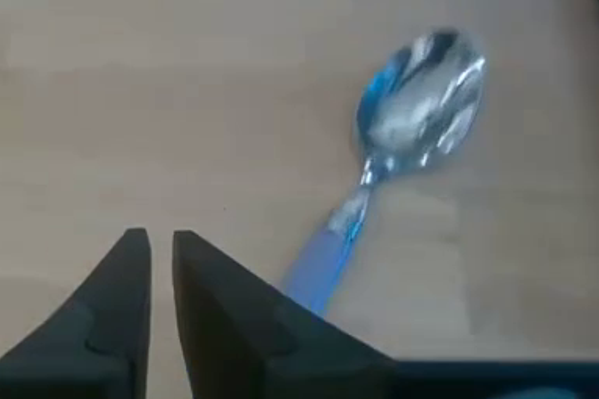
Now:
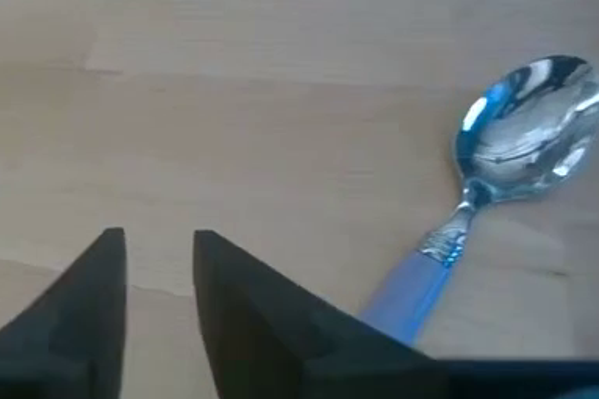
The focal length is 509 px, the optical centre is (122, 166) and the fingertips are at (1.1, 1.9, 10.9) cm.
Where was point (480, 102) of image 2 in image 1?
[375, 78]
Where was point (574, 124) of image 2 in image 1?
[454, 99]
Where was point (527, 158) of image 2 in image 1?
[416, 133]
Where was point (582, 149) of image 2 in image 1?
[463, 119]
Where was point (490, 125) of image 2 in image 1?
[383, 102]
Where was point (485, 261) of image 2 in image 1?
[384, 235]
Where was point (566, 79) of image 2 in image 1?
[445, 54]
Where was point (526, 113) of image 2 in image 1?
[413, 89]
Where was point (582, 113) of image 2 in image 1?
[460, 87]
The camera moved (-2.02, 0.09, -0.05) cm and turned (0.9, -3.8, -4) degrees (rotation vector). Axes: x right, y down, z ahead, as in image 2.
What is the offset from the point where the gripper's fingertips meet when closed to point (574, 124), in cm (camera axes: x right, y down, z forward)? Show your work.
In image 1: (454, 99)
Lens distortion: small
With the camera's turn undone = (454, 99) rotated by (-0.9, 3.8, 4) degrees = (508, 130)
Disparity in x = 508 - 574 = -66 px
Pixels from centre = 508 - 122 = 386 px
Depth = (focal length · move right - pixels from centre · move ahead) / disparity = (509 · (-2.02) - 386 · (-0.05)) / (-66) = (-1028.18 - (-19.3)) / (-66) = -1008.88 / (-66) = 15.3 cm
Right of the camera ≈ 13.8 cm
Down from the camera ≈ -1.3 cm
From the fingertips = (right, down, depth) - fingertips = (13.8, -1.3, 15.3) - (1.1, 1.9, 10.9) = (12.7, -3.2, 4.4) cm
Would closing now pinch that exact spot? no
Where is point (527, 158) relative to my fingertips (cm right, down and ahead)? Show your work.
In image 1: (416, 133)
Lens distortion: small
With the camera's turn undone = (416, 133) rotated by (-0.9, 3.8, 4) degrees = (464, 162)
Disparity in x = 464 - 527 = -63 px
Pixels from centre = 464 - 122 = 342 px
Depth = (focal length · move right - pixels from centre · move ahead) / disparity = (509 · (-2.02) - 342 · (-0.05)) / (-63) = (-1028.18 - (-17.1)) / (-63) = -1011.08 / (-63) = 16.0 cm
Right of the camera ≈ 12.9 cm
Down from the camera ≈ -0.3 cm
From the fingertips = (right, down, depth) - fingertips = (12.9, -0.3, 16.0) - (1.1, 1.9, 10.9) = (11.8, -2.2, 5.1) cm
Would closing now pinch that exact spot? no
